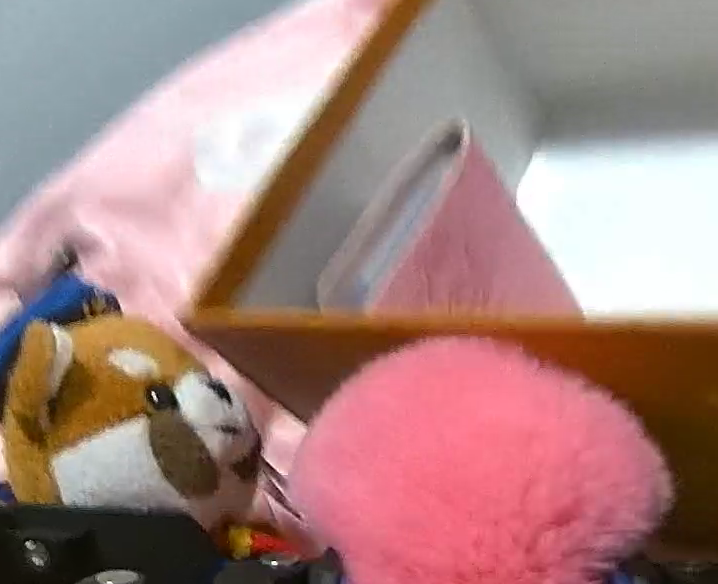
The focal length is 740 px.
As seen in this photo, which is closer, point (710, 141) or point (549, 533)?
point (549, 533)

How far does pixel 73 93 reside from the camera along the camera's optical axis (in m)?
1.32

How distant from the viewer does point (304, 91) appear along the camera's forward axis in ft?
1.36

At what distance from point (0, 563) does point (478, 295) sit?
0.490ft

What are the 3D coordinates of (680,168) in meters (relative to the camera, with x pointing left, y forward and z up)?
(-0.136, 0.297, 0.055)

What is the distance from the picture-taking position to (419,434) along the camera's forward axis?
0.11m

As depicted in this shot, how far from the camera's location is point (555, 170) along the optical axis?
345mm

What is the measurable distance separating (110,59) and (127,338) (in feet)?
4.38

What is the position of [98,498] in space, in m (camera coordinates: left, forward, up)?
(0.057, 0.148, -0.042)

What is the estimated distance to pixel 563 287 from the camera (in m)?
0.25

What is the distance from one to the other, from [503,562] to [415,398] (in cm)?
3.0

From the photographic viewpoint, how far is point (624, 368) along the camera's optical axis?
134mm

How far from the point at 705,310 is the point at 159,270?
0.23m

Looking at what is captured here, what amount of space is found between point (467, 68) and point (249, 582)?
10.95 inches

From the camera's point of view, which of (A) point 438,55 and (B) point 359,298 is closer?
(B) point 359,298

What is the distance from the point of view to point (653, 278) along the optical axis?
0.885 feet

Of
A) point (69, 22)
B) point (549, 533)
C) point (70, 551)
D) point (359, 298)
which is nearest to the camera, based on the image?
point (549, 533)

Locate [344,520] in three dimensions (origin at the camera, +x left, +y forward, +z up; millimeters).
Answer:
(3, 106, -33)

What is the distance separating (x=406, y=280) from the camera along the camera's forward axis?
20.5 cm

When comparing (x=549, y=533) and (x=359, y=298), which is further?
(x=359, y=298)

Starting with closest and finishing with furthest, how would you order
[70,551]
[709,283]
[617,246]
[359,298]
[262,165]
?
[70,551], [359,298], [709,283], [617,246], [262,165]

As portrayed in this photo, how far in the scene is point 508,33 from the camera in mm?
345

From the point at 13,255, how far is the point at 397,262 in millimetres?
306
